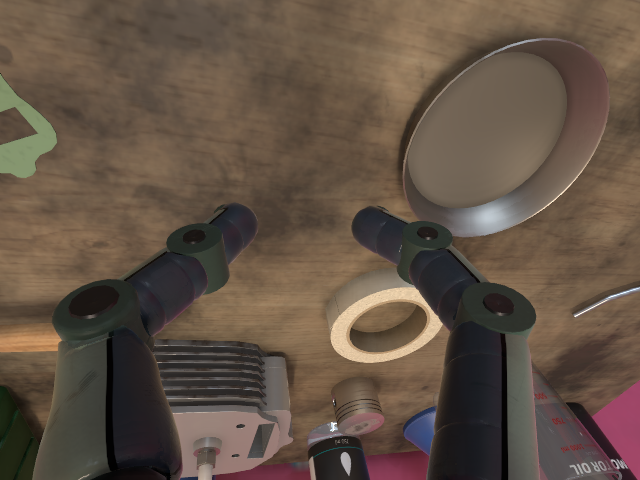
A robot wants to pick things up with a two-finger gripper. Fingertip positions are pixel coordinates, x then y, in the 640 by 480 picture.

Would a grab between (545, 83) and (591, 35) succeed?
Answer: Yes

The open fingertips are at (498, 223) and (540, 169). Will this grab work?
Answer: No

